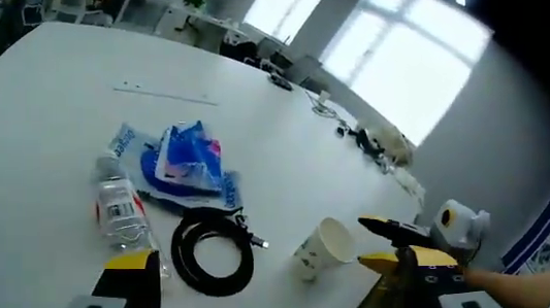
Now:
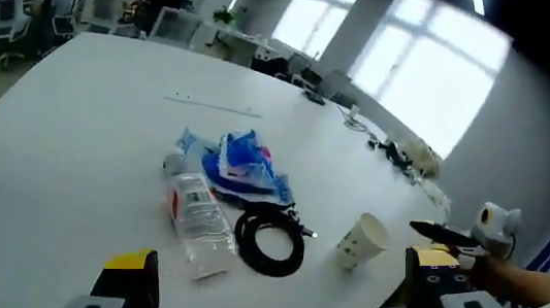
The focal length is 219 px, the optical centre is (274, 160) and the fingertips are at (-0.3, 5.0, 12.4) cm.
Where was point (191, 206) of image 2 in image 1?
[113, 221]
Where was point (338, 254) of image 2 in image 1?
[297, 265]
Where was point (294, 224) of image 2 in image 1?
[242, 231]
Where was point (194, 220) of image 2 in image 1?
[116, 238]
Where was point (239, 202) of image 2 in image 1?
[178, 208]
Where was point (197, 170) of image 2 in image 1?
[129, 173]
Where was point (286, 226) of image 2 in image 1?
[233, 234]
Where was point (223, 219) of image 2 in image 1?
[149, 236]
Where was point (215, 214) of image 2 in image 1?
[138, 230]
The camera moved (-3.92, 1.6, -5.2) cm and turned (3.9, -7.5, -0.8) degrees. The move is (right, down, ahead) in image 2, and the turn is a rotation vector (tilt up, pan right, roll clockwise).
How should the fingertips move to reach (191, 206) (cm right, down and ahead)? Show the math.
In image 1: (113, 221)
Lens distortion: too large to triangulate
Depth by eye ≈ 21.9 cm
Right of the camera ≈ -9.0 cm
Down from the camera ≈ 5.0 cm
Offset = (right, down, depth) - fingertips = (-9.0, 5.0, 21.9) - (-0.3, 5.0, 12.4) = (-8.7, 0.0, 9.5) cm
Would closing now pinch that exact spot? no
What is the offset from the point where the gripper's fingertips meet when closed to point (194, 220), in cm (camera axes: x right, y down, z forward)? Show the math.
In image 1: (116, 238)
Lens distortion: too large to triangulate
Depth by eye ≈ 21.9 cm
Right of the camera ≈ -8.7 cm
Down from the camera ≈ 6.6 cm
Offset = (right, down, depth) - fingertips = (-8.7, 6.6, 21.9) - (-0.3, 5.0, 12.4) = (-8.4, 1.6, 9.5) cm
Would closing now pinch that exact spot? no
